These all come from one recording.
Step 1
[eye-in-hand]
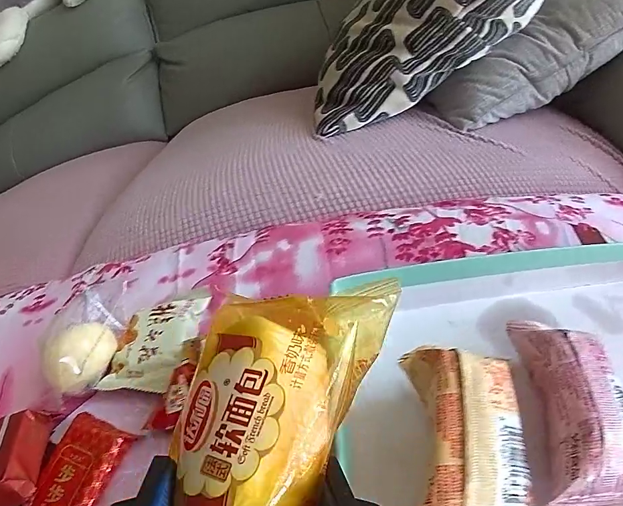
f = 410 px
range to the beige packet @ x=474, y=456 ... 5 inches
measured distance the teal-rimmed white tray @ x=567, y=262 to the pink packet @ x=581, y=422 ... 5 inches
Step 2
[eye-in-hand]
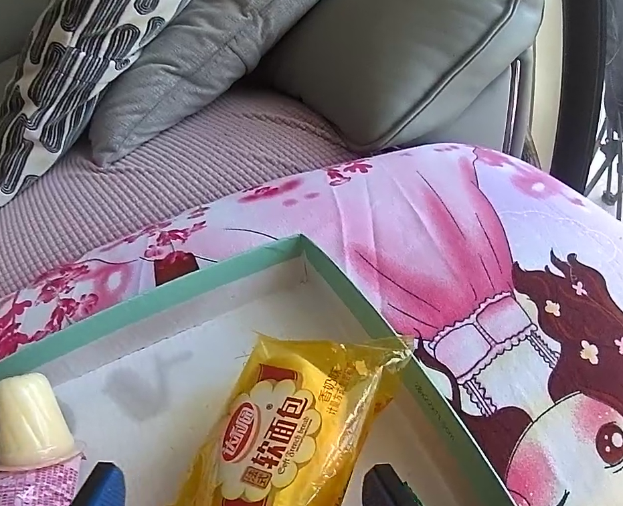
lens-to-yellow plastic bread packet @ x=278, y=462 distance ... 4 inches
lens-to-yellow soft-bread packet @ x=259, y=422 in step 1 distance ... 4 inches
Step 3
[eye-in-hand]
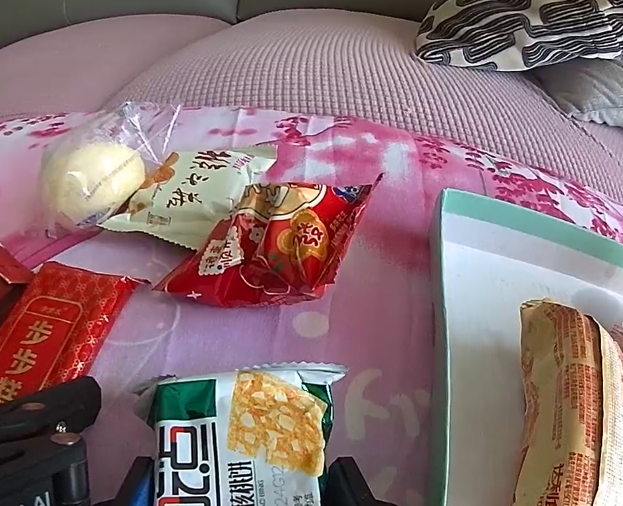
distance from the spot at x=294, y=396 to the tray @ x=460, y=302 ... 4 inches
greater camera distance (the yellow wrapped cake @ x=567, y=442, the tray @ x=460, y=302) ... the tray
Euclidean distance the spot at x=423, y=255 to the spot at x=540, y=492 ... 5 inches
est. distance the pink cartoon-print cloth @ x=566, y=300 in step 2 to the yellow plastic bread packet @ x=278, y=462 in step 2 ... 7 inches
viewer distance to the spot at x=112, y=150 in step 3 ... 7 inches
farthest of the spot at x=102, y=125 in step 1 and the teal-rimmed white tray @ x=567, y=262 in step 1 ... the spot at x=102, y=125 in step 1
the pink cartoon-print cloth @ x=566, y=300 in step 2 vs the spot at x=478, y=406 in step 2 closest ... the spot at x=478, y=406 in step 2
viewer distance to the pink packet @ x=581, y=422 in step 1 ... 5 inches
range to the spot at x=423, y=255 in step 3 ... 8 inches
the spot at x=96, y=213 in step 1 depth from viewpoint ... 24 inches
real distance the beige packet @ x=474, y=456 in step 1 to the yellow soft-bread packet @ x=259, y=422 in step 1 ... 3 inches
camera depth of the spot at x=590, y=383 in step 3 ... 4 inches
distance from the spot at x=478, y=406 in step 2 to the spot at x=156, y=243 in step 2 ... 9 inches
